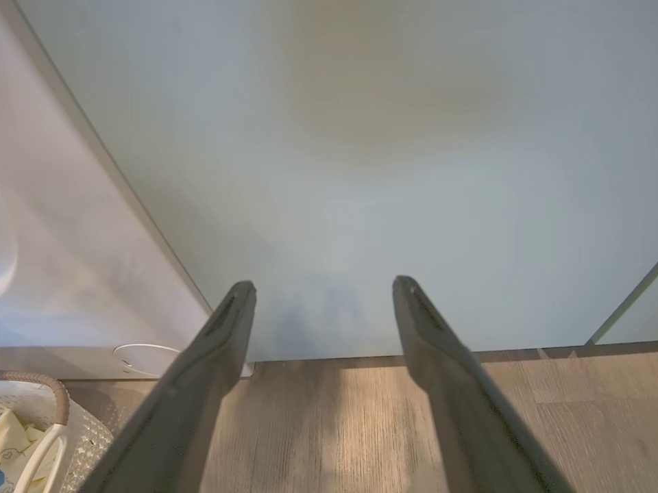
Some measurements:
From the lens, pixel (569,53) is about 164 millimetres away.
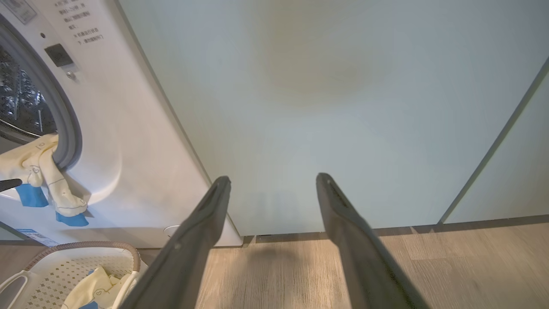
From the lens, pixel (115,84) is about 226 millimetres away.
